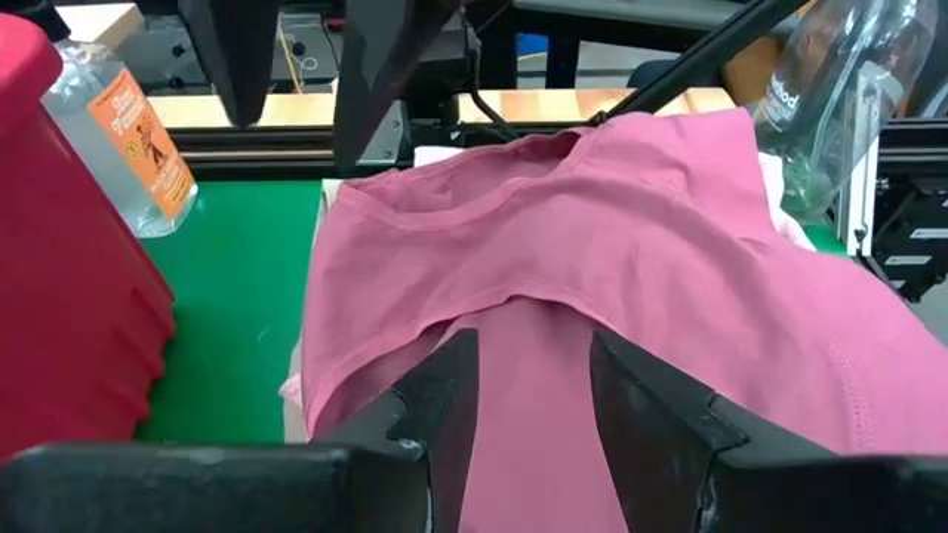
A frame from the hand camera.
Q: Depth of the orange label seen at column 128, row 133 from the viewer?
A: 383 mm
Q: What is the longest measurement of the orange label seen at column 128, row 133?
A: 110 mm
